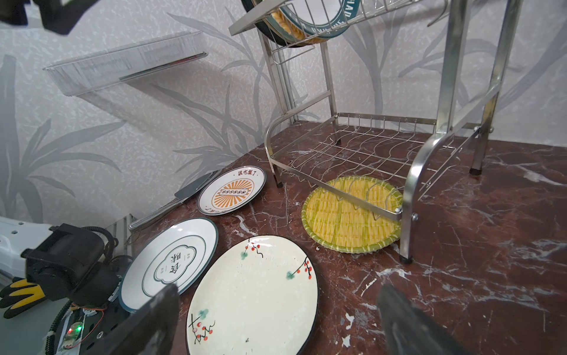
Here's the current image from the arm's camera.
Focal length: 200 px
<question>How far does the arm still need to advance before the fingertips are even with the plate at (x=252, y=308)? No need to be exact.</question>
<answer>12 cm</answer>
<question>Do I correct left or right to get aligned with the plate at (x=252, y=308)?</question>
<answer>left</answer>
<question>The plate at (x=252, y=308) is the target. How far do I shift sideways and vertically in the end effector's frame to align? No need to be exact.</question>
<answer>3 cm to the left, then 20 cm down</answer>
